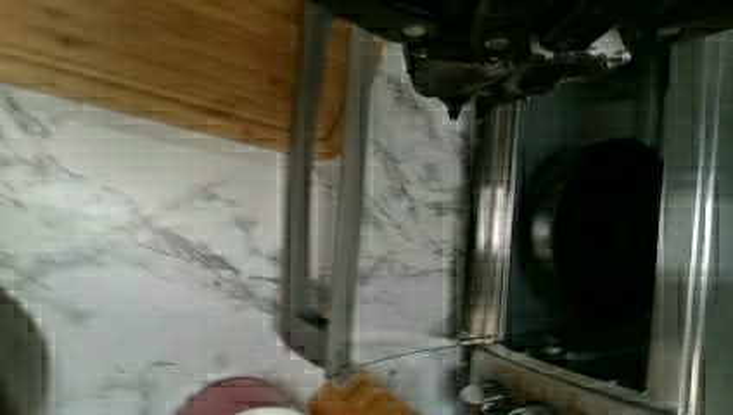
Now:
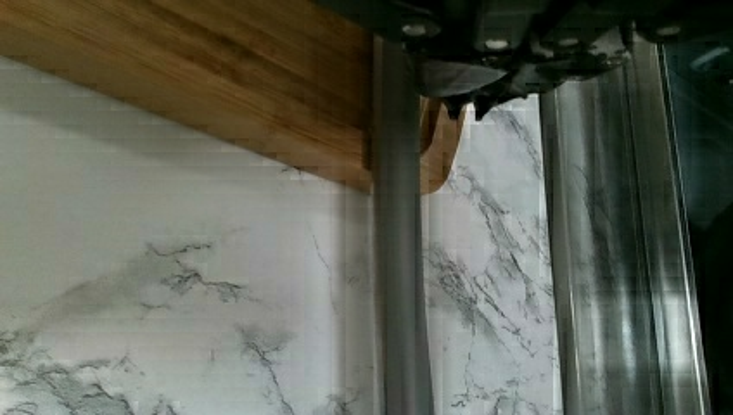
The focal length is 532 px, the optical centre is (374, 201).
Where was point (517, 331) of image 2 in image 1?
[399, 226]
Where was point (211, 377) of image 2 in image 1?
[223, 234]
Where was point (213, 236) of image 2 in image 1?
[224, 178]
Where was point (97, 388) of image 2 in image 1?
[180, 234]
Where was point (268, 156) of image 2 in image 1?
[250, 142]
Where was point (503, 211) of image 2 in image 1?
[399, 161]
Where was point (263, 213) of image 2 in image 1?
[247, 168]
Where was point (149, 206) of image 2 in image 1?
[197, 167]
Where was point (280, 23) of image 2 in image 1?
[250, 86]
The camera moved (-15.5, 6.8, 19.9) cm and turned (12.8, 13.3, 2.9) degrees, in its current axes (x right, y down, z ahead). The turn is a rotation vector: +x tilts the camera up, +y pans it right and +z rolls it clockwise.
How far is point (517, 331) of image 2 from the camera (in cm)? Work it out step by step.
In image 1: (399, 226)
Lens distortion: small
With the camera's turn undone = (399, 226) rotated by (-12.8, -13.3, -2.9) degrees = (277, 352)
Disparity in x = 277 − 517 = -240 px
Pixels from centre = 277 − 374 = -97 px
Depth = (focal length × move right − pixels from centre × move ahead) ÷ disparity = (532 × (-15.5) − (-97) × 19.9) ÷ (-240) = (-8246 − (-1930.3)) ÷ (-240) = -6315.7 ÷ (-240) = 26.3 cm
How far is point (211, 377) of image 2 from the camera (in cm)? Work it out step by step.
In image 1: (223, 234)
Lens distortion: small
With the camera's turn undone = (223, 234) rotated by (-12.8, -13.3, -2.9) degrees = (72, 380)
Disparity in x = 72 − 211 = -139 px
Pixels from centre = 72 − 374 = -302 px
Depth = (focal length × move right − pixels from centre × move ahead) ÷ disparity = (532 × (-15.5) − (-302) × 19.9) ÷ (-139) = (-8246 − (-6009.8)) ÷ (-139) = -2236.2 ÷ (-139) = 16.1 cm
